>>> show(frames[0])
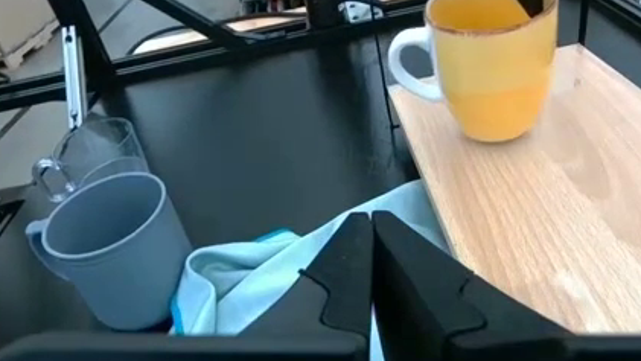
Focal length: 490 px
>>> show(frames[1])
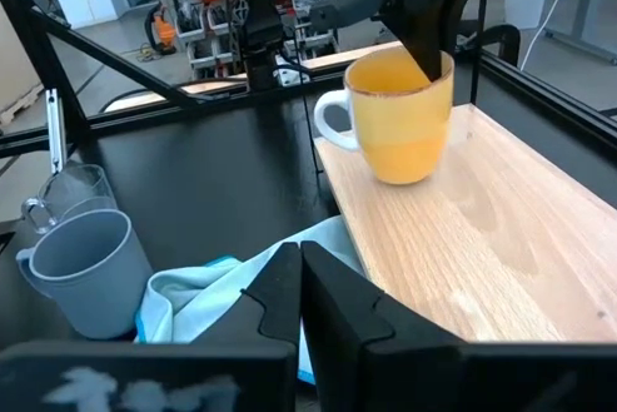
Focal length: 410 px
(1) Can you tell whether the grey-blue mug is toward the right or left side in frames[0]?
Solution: left
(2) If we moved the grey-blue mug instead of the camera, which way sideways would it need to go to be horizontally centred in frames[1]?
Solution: right
